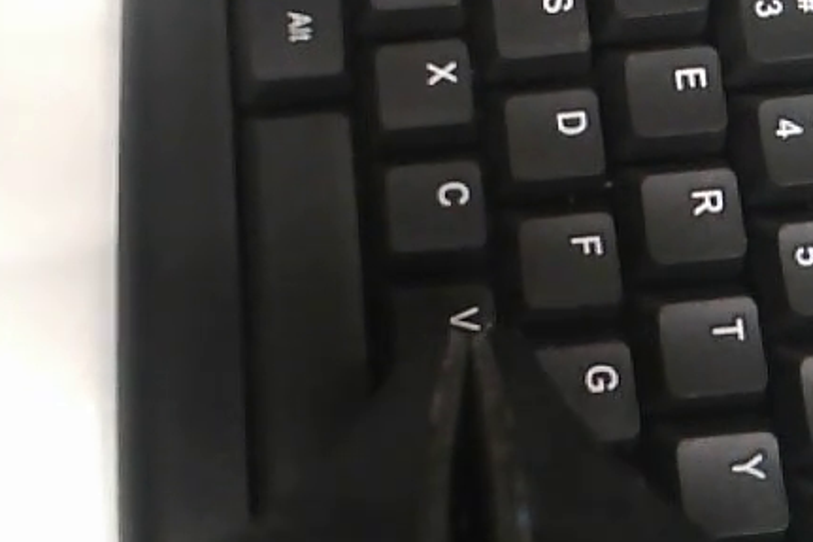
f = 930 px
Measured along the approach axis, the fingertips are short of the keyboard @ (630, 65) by 38 millimeters.
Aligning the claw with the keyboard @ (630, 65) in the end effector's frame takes 26 millimeters to the right and 41 millimeters up.
